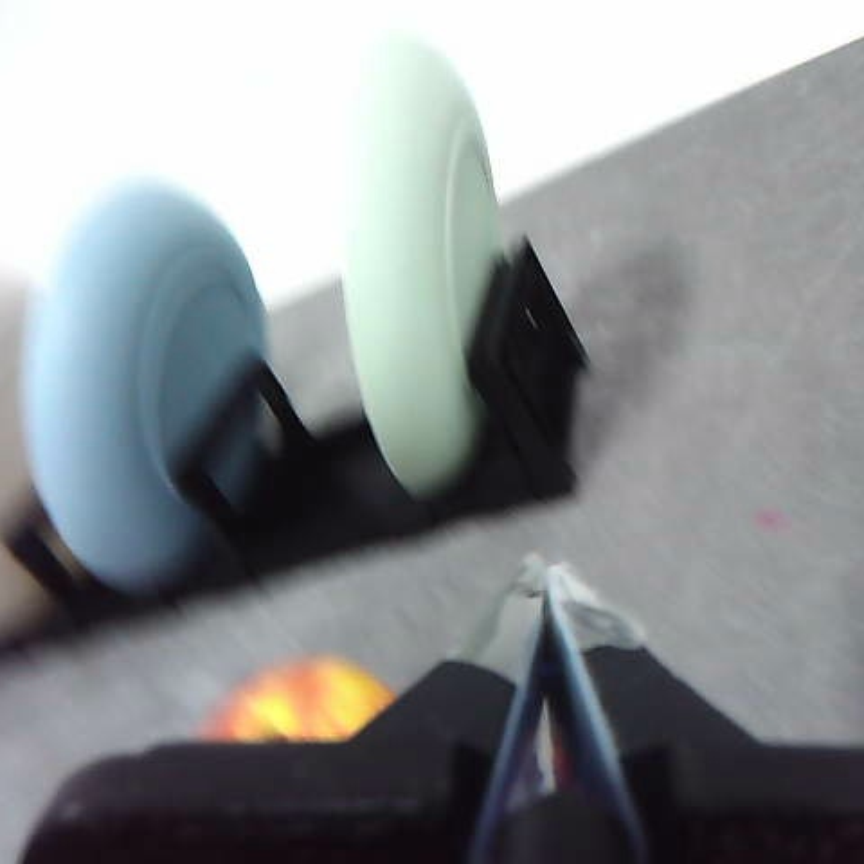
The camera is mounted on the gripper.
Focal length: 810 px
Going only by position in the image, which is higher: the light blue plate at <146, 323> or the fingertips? The light blue plate at <146, 323>
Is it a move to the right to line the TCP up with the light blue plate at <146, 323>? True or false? False
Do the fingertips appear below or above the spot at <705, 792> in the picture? Above
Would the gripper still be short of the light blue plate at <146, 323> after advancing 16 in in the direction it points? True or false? False
